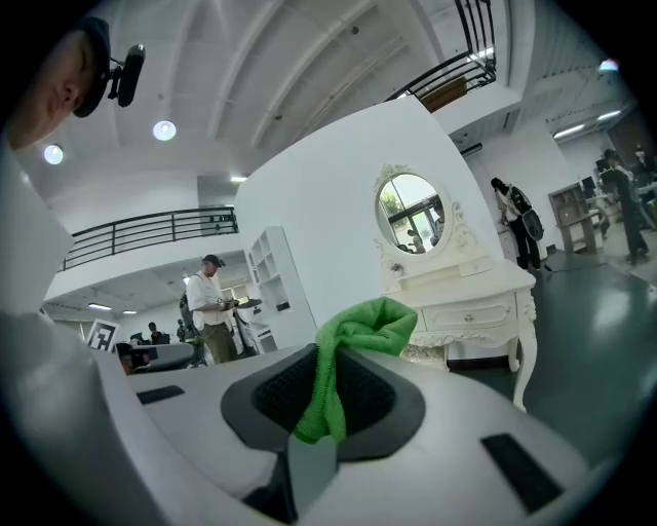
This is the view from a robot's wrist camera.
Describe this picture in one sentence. A gripper holds a green cloth in a large white room with an ornate white dressing table, a shelf and several people in the background.
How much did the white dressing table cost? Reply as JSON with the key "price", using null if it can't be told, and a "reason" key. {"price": null, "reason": "The photo does not show what the dressing table cost."}
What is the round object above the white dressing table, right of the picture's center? A mirror in an ornate frame
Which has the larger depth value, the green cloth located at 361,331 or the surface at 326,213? The surface at 326,213, I'd say.
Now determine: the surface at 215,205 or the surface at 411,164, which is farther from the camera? My answer is the surface at 215,205.
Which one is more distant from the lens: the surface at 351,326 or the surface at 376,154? It would be the surface at 376,154.
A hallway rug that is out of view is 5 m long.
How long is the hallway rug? The hallway rug is 5 m long.
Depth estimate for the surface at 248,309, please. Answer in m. I'd say 2.64 metres.
